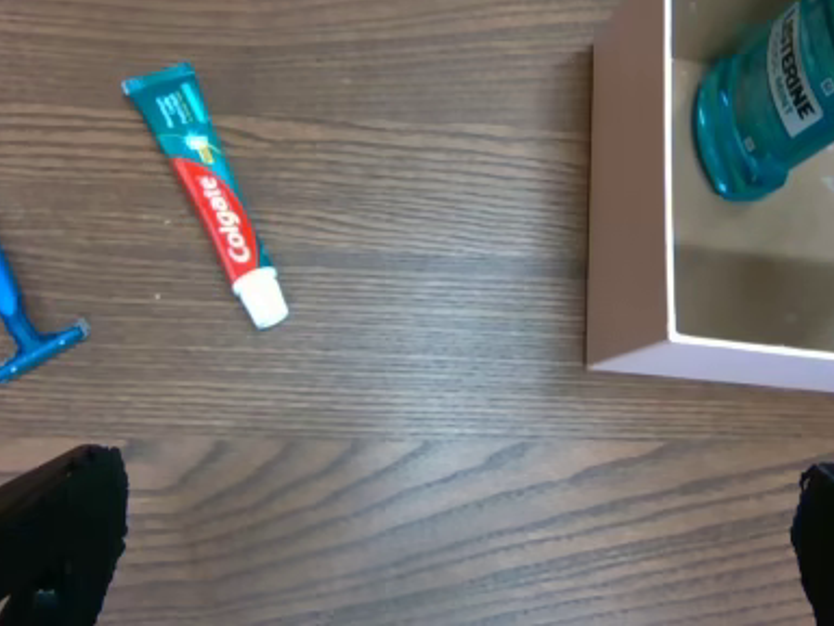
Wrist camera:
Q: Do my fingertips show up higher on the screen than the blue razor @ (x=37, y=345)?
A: nope
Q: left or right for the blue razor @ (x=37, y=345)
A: left
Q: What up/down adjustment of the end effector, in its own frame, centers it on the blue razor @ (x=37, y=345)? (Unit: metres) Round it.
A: 0.11 metres down
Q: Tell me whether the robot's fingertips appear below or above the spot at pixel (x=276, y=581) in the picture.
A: above
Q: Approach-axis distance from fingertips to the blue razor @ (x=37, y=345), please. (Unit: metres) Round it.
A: 0.18 metres
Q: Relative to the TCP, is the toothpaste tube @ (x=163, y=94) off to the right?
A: nope
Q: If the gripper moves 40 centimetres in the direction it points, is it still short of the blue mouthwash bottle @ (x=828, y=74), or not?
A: nope
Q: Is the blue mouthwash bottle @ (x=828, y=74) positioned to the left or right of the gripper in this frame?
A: right
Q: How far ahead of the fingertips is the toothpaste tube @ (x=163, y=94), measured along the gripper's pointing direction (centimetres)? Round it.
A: 27 centimetres
